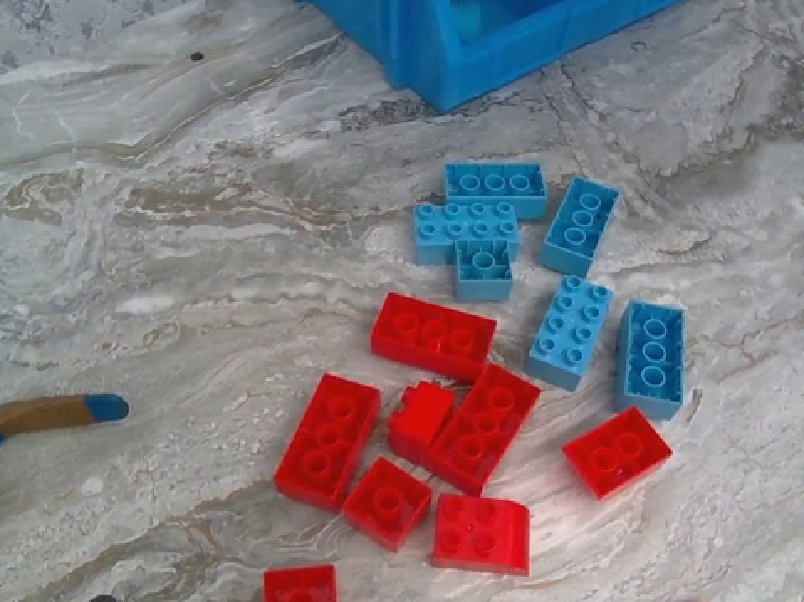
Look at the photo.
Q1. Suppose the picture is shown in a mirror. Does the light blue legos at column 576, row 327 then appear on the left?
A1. Yes

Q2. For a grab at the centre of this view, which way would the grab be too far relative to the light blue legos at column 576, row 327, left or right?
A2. Left

